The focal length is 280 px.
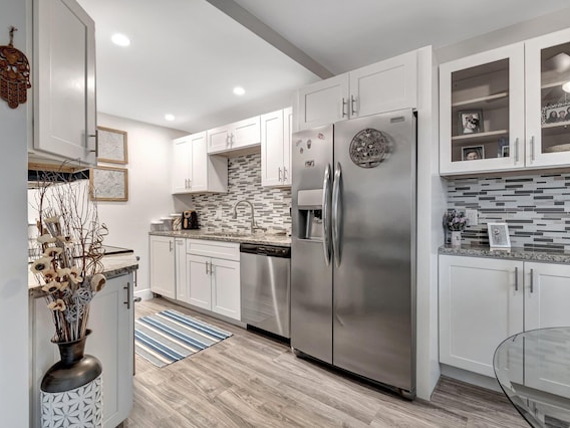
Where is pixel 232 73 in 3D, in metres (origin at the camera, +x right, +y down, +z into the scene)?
(-0.48, -1.30, 2.65)

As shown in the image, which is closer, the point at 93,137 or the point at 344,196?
the point at 93,137

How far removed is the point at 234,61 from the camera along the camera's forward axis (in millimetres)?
2436

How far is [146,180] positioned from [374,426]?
3.92 m

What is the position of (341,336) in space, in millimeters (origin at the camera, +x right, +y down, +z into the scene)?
(422, 898, 2070)

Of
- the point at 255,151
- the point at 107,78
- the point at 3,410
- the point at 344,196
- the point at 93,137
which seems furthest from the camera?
the point at 255,151

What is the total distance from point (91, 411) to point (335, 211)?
1648mm

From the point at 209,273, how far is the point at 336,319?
1701mm

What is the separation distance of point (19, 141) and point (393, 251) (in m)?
1.92

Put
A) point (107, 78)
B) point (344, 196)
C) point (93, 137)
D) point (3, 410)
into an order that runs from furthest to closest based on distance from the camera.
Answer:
point (107, 78), point (344, 196), point (93, 137), point (3, 410)

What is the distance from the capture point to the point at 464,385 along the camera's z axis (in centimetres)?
196

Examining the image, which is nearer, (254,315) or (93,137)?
(93,137)

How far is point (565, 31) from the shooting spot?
5.39 ft

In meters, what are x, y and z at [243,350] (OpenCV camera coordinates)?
(-0.37, 1.21, 2.54)

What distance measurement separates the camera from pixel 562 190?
1900 millimetres

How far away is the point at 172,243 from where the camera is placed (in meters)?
3.74

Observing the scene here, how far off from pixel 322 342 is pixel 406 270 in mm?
899

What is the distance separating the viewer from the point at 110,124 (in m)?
3.74

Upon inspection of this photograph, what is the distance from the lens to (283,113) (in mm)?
2981

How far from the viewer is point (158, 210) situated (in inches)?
167

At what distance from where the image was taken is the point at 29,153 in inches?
51.5

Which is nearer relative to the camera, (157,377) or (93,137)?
(93,137)

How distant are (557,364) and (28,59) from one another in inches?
95.7
